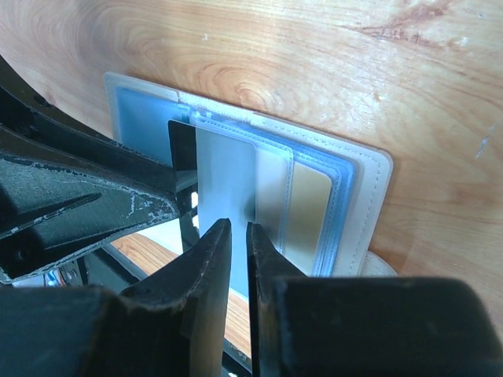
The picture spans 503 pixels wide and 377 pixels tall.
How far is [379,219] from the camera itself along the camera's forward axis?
122 millimetres

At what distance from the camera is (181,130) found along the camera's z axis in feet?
0.538

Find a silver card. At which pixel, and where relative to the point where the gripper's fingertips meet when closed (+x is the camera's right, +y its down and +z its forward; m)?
[224, 176], offset (-0.007, -0.023, 0.006)

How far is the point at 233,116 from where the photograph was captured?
14.2 centimetres

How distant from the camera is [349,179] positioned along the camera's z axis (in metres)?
0.117

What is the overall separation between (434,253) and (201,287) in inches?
3.23

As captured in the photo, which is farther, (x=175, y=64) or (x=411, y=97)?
(x=175, y=64)

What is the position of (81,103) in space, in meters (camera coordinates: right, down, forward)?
(-0.117, -0.059, 0.231)

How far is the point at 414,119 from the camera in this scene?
4.01 inches

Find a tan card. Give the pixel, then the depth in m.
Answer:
(311, 205), 0.133 m

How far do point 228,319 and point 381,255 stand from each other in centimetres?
12.5

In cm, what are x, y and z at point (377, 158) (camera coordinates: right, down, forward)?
(4.1, -1.0, 11.0)

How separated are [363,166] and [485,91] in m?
0.040

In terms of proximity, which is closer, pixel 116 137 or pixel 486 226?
pixel 486 226

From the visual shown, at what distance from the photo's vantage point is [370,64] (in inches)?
4.09

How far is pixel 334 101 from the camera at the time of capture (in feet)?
0.380

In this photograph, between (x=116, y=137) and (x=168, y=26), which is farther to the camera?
(x=116, y=137)

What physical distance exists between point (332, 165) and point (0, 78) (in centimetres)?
15.4

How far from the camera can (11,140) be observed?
134 mm
